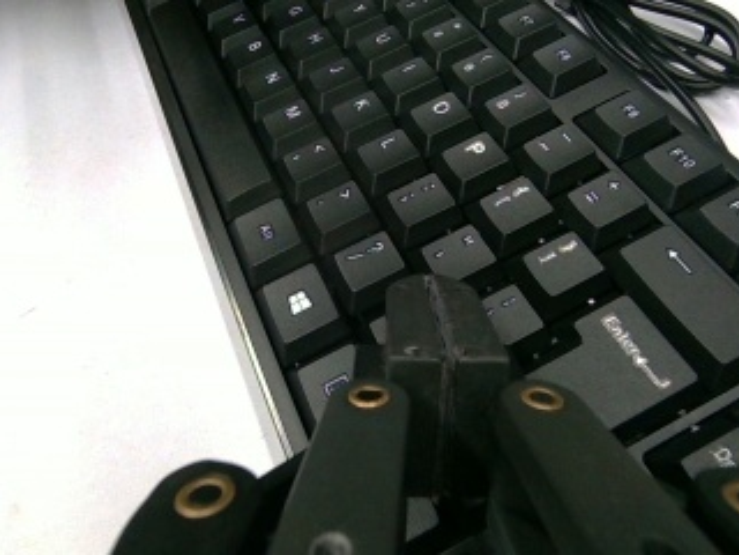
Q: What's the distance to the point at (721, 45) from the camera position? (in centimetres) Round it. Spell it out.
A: sixteen centimetres
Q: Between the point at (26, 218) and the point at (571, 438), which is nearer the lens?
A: the point at (571, 438)
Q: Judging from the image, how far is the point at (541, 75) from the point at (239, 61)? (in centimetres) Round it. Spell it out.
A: ten centimetres
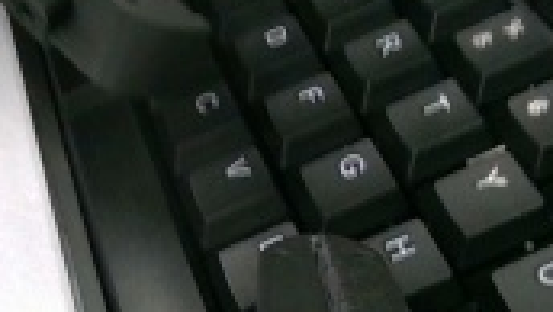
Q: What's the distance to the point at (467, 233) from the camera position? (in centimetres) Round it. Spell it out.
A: eleven centimetres
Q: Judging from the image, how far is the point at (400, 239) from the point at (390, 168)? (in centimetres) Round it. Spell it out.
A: two centimetres
